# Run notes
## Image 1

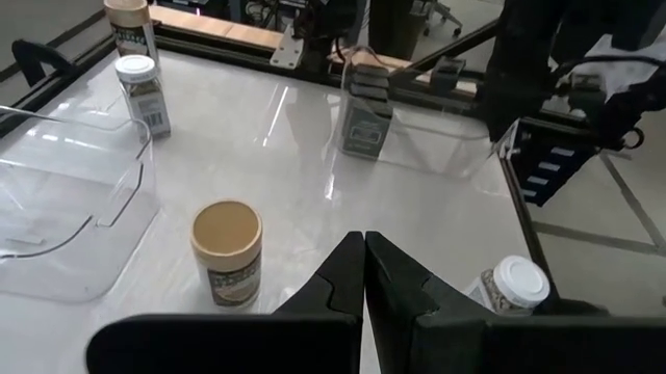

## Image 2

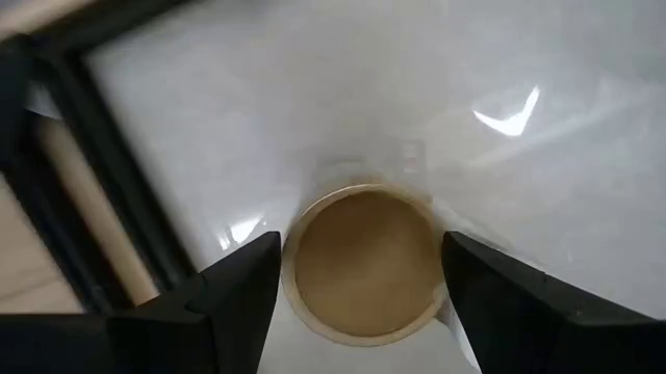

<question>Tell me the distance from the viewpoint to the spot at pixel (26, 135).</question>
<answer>20.9 cm, roughly.</answer>
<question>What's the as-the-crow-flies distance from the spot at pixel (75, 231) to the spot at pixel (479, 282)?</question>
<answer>My estimate is 25.3 cm.</answer>
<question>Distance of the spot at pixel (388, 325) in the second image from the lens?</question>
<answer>About 11.6 cm.</answer>
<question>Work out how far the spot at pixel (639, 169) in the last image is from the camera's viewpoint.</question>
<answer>21.7 cm from the camera.</answer>
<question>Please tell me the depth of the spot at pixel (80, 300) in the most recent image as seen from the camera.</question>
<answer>22.8 cm, roughly.</answer>
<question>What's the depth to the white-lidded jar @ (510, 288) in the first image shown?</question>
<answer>It's 28.7 cm away.</answer>
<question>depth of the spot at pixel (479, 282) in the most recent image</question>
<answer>8.3 cm, roughly.</answer>
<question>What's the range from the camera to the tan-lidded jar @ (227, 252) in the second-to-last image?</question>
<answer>It's roughly 27.9 cm from the lens.</answer>
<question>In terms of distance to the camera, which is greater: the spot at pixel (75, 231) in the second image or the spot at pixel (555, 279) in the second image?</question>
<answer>Probably the spot at pixel (75, 231) in the second image.</answer>
